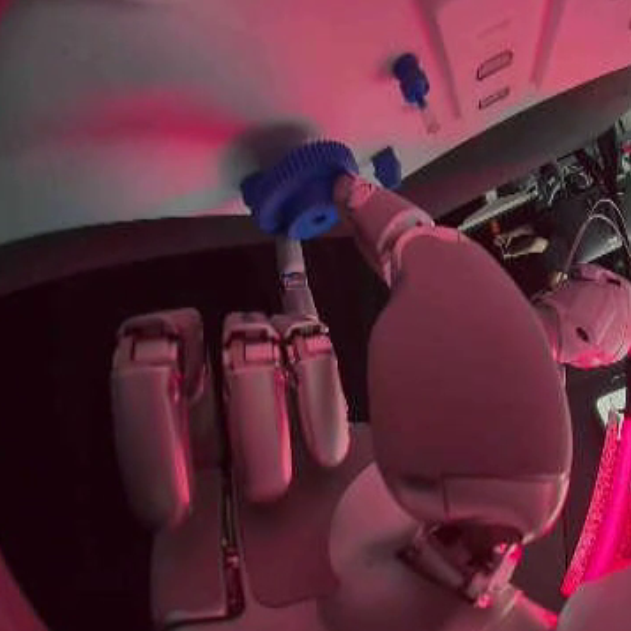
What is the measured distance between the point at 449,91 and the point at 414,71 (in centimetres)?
4.9

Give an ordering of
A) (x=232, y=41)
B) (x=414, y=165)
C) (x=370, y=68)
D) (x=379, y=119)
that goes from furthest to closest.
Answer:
(x=414, y=165) > (x=379, y=119) > (x=370, y=68) > (x=232, y=41)

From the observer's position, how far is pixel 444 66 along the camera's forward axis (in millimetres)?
82

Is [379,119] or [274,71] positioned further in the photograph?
[379,119]

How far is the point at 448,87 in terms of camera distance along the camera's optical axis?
10.0 centimetres

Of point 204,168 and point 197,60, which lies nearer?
point 197,60

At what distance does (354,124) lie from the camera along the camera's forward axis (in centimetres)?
12.1

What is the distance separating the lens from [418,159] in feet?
0.630

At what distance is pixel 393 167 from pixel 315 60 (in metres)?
0.104

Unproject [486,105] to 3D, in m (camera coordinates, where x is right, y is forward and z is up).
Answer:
(0.116, 0.110, 0.117)

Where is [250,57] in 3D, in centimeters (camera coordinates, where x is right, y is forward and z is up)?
(-2.6, 6.4, 7.2)

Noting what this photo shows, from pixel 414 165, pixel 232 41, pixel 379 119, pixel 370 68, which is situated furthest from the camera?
pixel 414 165

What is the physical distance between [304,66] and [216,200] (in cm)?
9.5

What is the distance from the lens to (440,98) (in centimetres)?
11.0

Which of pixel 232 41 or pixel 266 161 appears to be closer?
pixel 232 41

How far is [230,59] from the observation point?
0.062 meters

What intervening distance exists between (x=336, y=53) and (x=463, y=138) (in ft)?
0.565

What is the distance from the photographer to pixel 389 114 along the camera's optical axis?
4.68 inches

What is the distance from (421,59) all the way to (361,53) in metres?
0.034

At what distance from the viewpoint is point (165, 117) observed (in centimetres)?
7.2

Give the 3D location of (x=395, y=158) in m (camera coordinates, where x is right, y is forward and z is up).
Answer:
(0.059, 0.158, 0.096)

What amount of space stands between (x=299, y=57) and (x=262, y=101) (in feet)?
0.076

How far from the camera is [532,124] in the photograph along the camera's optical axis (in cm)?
15.6
